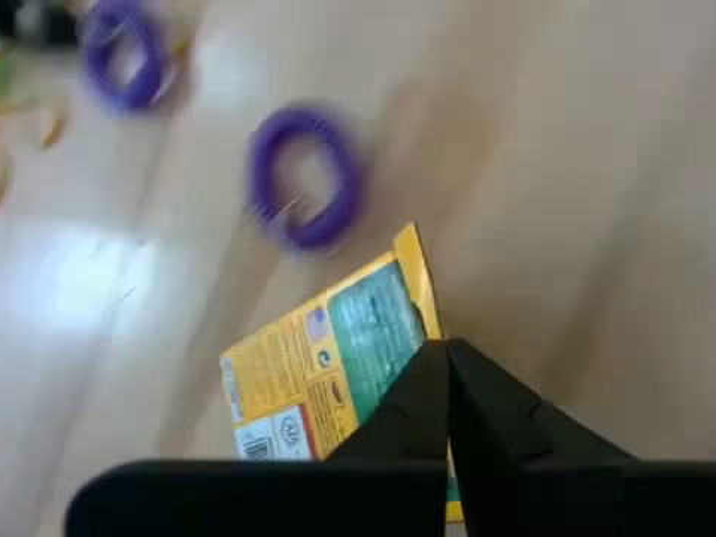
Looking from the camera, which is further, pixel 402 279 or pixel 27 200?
pixel 27 200

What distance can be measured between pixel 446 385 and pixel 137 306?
7.33 inches

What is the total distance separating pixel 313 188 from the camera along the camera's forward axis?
0.183m

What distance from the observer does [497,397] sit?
7.5 cm

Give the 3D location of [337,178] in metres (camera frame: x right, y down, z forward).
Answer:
(-0.007, -0.031, 0.170)

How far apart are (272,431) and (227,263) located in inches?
2.74

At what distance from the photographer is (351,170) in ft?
0.552

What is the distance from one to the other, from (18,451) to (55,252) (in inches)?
4.28

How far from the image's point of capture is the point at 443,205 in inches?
6.21

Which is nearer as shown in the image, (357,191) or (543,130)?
(543,130)

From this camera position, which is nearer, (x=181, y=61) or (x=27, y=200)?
(x=181, y=61)

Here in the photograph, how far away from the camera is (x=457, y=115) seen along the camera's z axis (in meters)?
0.156

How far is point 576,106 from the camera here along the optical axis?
0.452ft

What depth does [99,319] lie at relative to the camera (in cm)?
24.1

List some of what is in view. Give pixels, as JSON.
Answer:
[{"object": "crayon box", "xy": [331, 366]}]

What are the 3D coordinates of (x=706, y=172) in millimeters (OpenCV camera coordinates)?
(94, -26, 121)

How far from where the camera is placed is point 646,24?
0.129 meters

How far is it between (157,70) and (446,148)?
13.3cm
